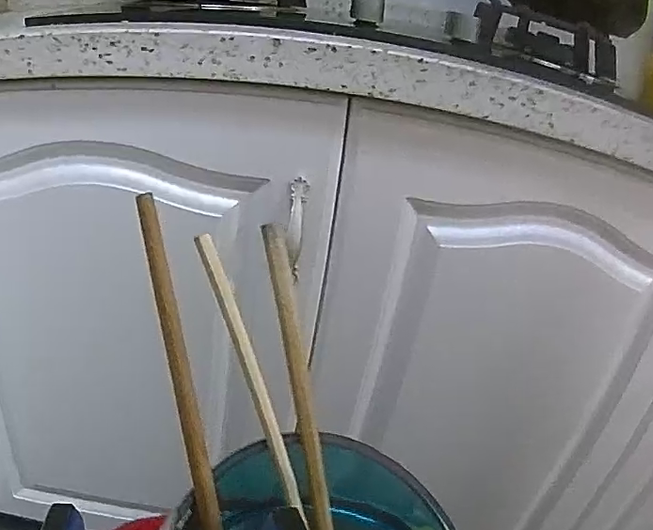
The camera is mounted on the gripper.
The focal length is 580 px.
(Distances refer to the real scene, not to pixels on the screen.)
1. Any idea how far the point at column 433, row 511 is from the point at column 564, row 324?
Estimated: 44.1 cm.
2. Report the depth value at the point at column 114, row 44.
Roughly 42.6 cm from the viewpoint.
3. i need the depth for the point at column 185, row 280
55.6 cm from the camera.
4. Does the point at column 564, row 324 sit beyond the 30 cm mark from the camera?
Yes.
5. Depth reading at the point at column 197, row 474?
17.9 cm from the camera.
6. Now find how far the point at column 345, row 7 is from the point at column 114, row 44.
Straight line: 62.3 cm.
